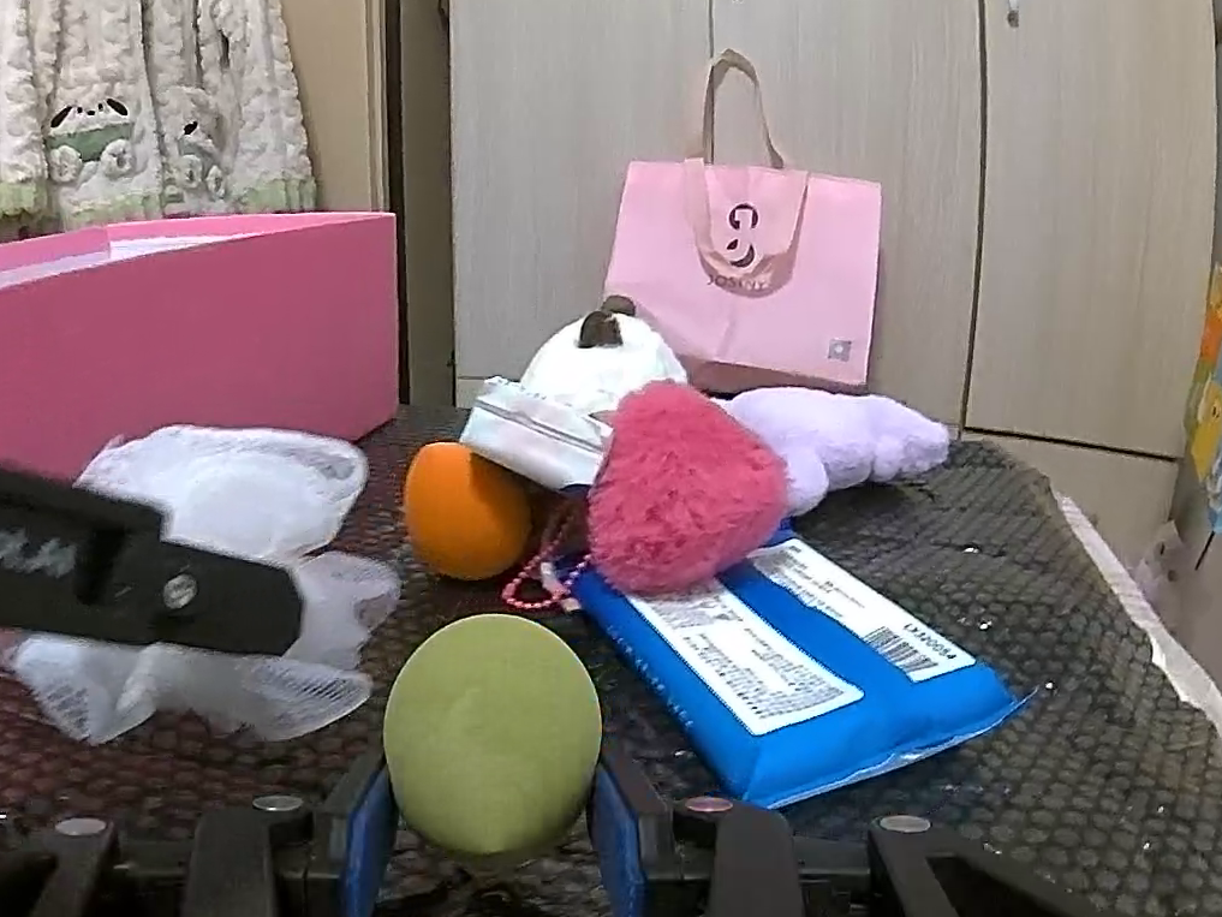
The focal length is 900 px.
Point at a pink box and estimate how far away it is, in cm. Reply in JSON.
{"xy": [37, 350], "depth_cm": 22.8}
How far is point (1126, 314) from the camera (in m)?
0.91
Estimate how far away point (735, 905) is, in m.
0.07
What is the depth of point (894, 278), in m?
1.01
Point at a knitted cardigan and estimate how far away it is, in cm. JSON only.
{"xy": [118, 78], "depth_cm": 94.8}
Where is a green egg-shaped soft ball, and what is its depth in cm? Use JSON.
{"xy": [492, 730], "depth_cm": 12.2}
